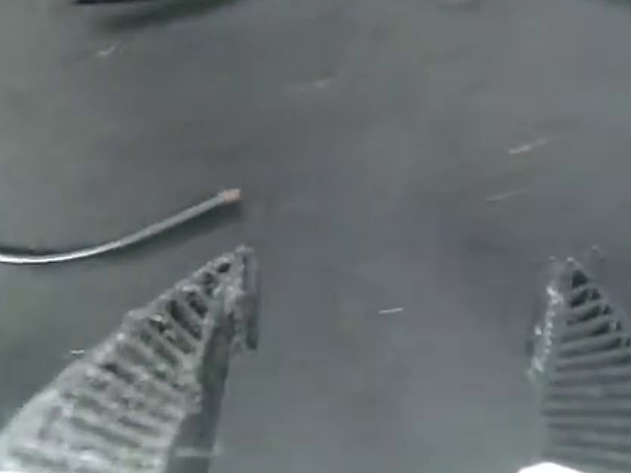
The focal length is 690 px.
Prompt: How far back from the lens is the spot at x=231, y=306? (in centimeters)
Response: 11.7 cm

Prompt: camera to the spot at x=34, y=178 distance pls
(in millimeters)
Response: 193 mm

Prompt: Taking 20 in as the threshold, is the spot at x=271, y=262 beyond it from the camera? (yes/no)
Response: no

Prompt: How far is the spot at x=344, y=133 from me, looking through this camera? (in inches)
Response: 7.2 in

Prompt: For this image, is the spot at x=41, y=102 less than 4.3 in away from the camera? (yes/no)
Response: no

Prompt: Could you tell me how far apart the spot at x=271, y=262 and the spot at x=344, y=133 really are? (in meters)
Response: 0.040 m

